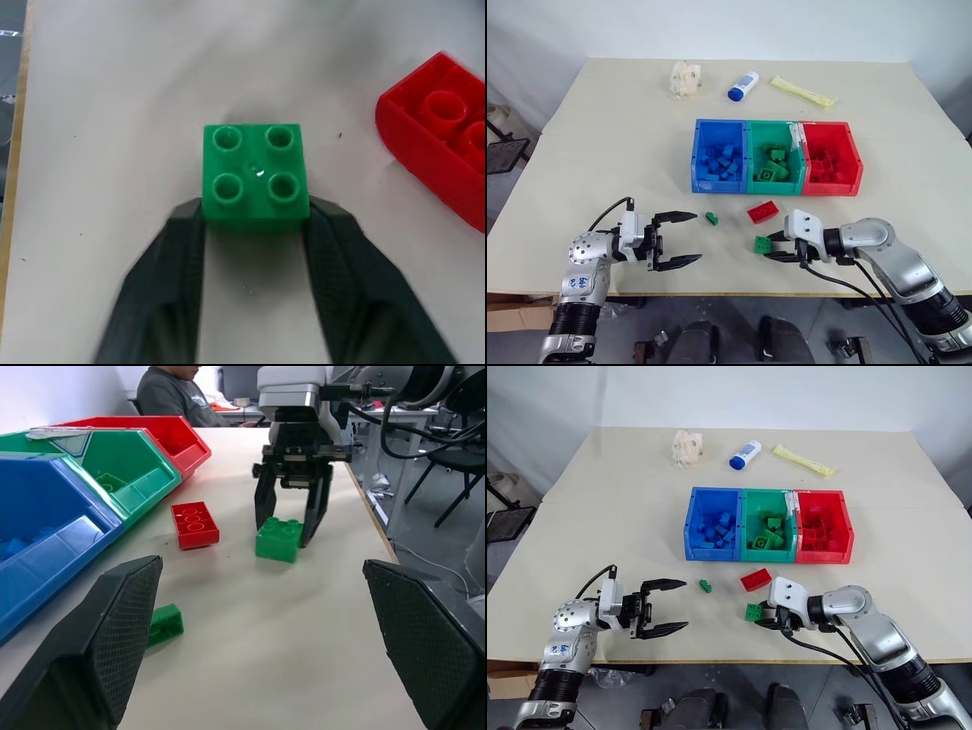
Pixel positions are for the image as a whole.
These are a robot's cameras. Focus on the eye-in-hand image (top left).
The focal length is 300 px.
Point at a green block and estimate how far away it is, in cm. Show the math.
Pixel: (255, 171)
Endpoints: (255, 123), (255, 230)
Apparent size = 230 − 123 = 107 px
Physical size ≈ 3.2 cm
Distance from the camera = focal length × physical size / apparent size = 300 × 3.2 / 107 = 9.0 cm
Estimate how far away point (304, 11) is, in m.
0.15
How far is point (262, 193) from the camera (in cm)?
8.4
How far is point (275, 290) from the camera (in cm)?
9.2
